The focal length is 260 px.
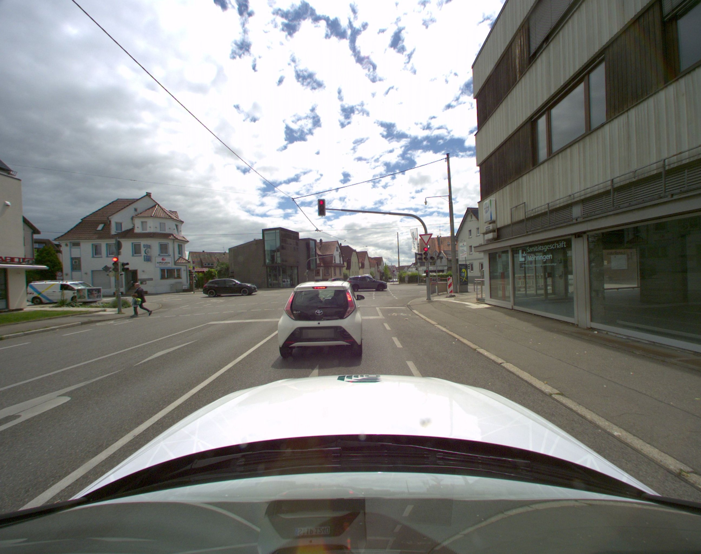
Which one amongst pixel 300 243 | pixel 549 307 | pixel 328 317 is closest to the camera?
pixel 328 317

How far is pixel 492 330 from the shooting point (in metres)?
6.95

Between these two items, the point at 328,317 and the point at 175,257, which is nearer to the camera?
the point at 328,317

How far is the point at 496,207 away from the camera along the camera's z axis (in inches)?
398

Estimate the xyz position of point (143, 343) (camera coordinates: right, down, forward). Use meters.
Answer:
(-5.56, 1.77, 6.90)

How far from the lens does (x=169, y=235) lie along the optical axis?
118ft

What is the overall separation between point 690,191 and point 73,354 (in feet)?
41.3

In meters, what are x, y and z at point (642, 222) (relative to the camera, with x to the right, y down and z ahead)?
(5.49, -1.00, 5.01)

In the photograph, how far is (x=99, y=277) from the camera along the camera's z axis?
112ft

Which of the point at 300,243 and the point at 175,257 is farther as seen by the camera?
the point at 300,243

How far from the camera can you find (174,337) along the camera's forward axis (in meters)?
7.52

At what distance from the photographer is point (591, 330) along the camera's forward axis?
20.2 feet

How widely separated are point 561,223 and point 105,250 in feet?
153

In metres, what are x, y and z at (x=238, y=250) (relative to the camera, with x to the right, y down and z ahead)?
(-21.84, -4.66, 48.94)

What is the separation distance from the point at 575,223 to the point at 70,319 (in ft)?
64.4

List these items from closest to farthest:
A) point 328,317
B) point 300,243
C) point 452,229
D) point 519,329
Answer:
point 328,317, point 519,329, point 452,229, point 300,243

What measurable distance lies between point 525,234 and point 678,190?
3794 mm

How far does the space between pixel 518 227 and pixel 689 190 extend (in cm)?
477

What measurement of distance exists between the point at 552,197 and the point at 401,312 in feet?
21.2

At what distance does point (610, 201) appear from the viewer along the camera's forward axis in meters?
5.56

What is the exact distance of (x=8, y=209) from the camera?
14.3 metres

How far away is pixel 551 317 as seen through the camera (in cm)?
767
